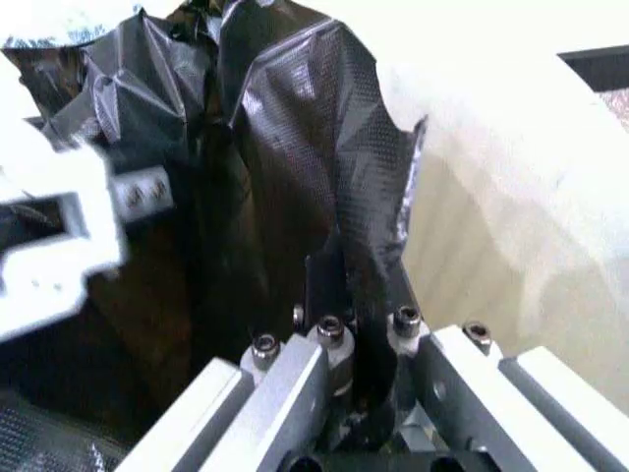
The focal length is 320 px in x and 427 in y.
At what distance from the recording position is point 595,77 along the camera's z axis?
0.425 metres

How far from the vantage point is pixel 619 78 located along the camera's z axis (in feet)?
1.396
